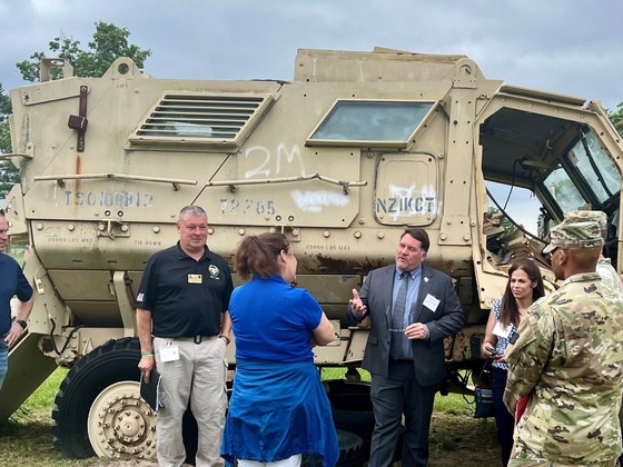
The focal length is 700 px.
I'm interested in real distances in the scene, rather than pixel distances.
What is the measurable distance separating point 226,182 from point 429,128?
1.49 m

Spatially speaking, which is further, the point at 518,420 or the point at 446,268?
the point at 446,268

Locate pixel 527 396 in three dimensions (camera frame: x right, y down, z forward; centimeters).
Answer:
(92, 69, 289)

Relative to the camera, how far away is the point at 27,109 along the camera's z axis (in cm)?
542

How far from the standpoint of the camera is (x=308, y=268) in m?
5.08

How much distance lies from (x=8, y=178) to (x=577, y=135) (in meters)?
36.3

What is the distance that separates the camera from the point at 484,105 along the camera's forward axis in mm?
4966

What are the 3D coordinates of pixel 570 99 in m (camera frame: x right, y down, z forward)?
(1.82, -0.94, 4.96)

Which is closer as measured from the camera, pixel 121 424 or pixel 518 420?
pixel 518 420

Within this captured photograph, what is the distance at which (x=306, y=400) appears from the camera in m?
3.26

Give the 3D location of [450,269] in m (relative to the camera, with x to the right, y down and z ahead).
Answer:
(0.98, 0.26, 4.93)

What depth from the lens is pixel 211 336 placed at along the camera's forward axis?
4548 mm

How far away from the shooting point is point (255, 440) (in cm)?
320

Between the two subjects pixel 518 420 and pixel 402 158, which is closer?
pixel 518 420

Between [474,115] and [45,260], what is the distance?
3274mm

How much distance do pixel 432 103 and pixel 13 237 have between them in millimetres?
3195

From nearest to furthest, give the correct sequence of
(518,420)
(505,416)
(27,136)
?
(518,420), (505,416), (27,136)

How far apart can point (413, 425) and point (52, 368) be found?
337 centimetres

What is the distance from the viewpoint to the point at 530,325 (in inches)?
107

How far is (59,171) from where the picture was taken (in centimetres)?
527

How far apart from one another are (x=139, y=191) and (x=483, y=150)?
2842 mm

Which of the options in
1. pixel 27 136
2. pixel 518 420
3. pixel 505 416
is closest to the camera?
pixel 518 420

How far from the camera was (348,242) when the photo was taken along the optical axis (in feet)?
16.2
